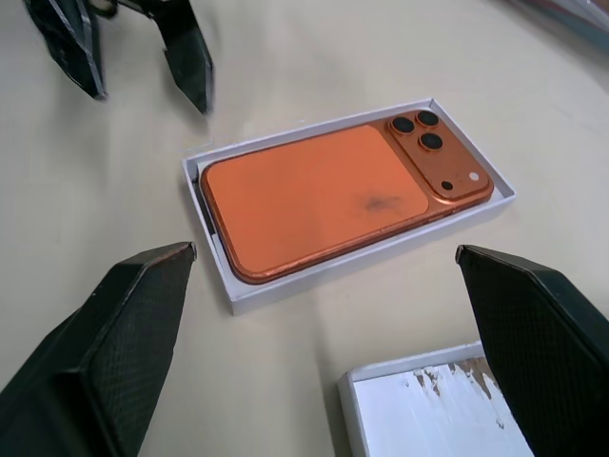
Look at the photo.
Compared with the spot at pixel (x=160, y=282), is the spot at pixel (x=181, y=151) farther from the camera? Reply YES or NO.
YES

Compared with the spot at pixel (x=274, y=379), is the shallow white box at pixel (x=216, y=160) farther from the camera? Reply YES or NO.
YES

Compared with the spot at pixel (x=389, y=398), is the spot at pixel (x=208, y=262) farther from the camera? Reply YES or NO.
YES

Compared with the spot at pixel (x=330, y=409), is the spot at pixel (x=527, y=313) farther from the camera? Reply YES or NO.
NO

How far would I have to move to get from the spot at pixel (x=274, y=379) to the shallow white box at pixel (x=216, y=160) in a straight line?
13.7 centimetres

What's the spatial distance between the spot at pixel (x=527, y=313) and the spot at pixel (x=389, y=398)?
10.9 centimetres

